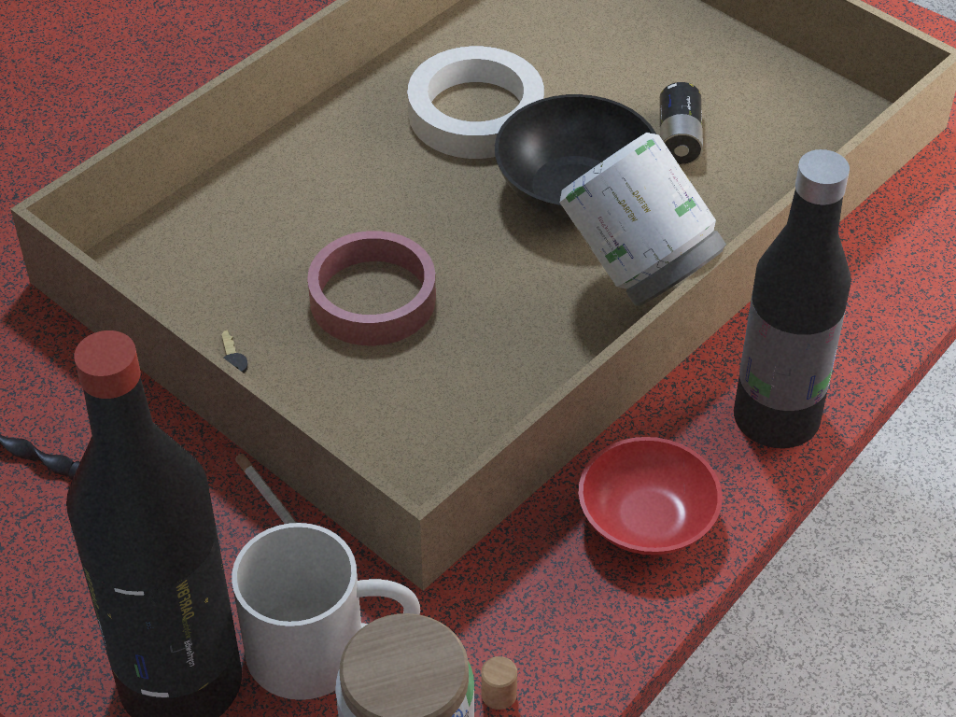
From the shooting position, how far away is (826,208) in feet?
3.62

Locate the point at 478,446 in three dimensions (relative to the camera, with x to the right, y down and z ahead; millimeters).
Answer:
(0, 60, 1247)

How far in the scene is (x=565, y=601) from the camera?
116.8 cm

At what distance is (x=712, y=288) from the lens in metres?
1.27

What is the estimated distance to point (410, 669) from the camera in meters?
1.02

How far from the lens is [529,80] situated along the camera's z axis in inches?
57.52

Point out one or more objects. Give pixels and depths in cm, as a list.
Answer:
- bottle (796,312): 114.9 cm
- jar (642,218): 124.5 cm

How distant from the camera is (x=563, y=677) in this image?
1.13 metres

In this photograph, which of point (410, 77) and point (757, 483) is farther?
point (410, 77)

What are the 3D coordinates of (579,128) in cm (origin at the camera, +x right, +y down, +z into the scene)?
(7.9, -17.9, 143.1)

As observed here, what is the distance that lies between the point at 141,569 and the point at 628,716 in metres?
0.33

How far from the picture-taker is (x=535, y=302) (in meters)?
1.33

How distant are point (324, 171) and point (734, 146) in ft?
1.05

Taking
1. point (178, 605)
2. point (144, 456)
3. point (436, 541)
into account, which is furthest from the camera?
point (436, 541)

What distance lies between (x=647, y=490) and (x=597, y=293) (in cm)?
18.2

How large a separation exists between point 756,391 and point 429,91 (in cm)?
40.8

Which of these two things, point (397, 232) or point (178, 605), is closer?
point (178, 605)

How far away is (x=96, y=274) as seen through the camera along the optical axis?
1.25 m
